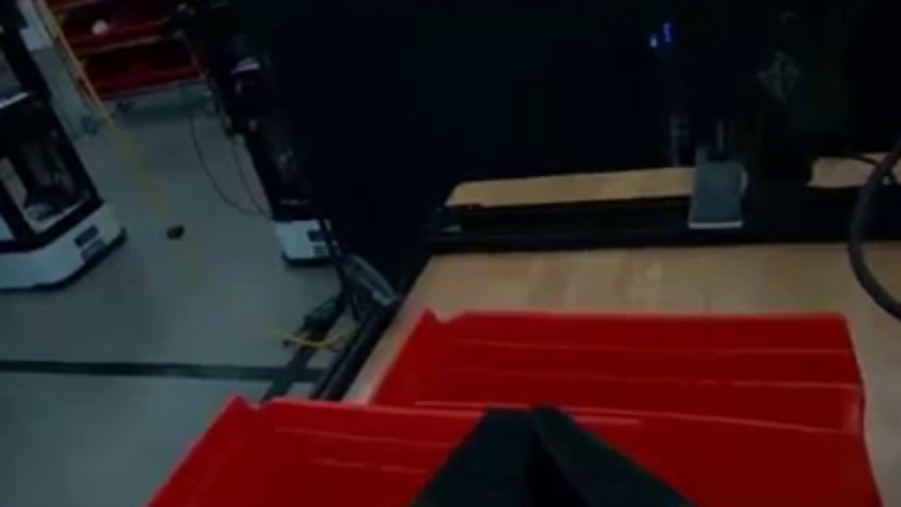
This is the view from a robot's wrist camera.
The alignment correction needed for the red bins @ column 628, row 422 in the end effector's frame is 8.5 cm right and 14.1 cm down.
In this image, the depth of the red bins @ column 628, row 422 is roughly 39.7 cm.
